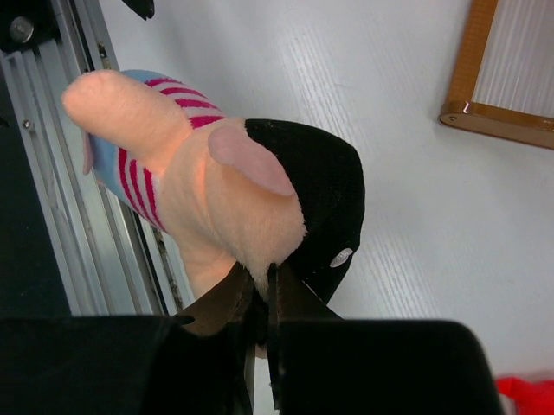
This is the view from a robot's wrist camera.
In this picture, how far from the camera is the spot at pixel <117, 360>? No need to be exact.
Approximately 0.03m.

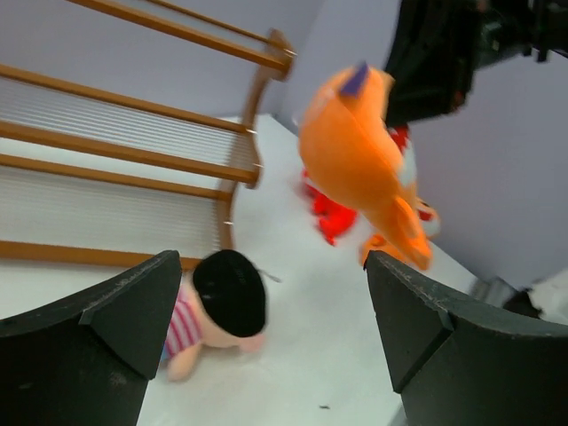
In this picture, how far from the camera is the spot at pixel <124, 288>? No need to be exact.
Approximately 0.10m.

